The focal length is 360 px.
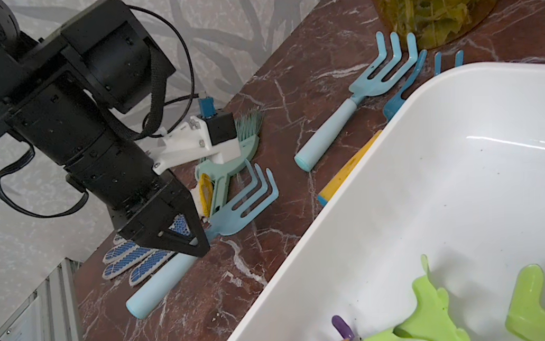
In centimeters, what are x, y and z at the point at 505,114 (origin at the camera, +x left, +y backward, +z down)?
(-19.9, -28.8, -4.4)

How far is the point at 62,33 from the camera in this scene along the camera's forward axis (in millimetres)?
285

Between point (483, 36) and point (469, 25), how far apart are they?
25 mm

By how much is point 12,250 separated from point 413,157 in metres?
0.69

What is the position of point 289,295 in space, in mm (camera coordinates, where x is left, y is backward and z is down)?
(-15, -281, 94)

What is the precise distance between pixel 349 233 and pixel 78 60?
246mm

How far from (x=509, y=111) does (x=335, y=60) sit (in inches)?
12.60

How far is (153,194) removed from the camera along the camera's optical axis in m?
0.33

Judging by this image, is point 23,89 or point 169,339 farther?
point 169,339

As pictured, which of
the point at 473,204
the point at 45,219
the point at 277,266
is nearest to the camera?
the point at 473,204

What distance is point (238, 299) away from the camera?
38.5cm

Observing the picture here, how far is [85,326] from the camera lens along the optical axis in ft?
1.74

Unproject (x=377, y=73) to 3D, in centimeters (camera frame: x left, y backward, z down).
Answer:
(-14.4, -48.3, -12.1)

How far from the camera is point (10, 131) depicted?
0.29 metres

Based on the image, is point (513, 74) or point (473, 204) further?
point (473, 204)

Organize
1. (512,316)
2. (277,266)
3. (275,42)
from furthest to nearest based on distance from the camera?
1. (275,42)
2. (277,266)
3. (512,316)

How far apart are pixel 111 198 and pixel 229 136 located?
0.397 ft

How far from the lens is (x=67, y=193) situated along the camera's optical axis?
68.0 cm

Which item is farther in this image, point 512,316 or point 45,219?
point 45,219

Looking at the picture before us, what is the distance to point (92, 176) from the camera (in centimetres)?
31.9

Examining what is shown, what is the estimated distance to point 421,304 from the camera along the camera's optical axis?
257mm

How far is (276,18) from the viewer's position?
77.1 centimetres

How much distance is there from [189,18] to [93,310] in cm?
48.8
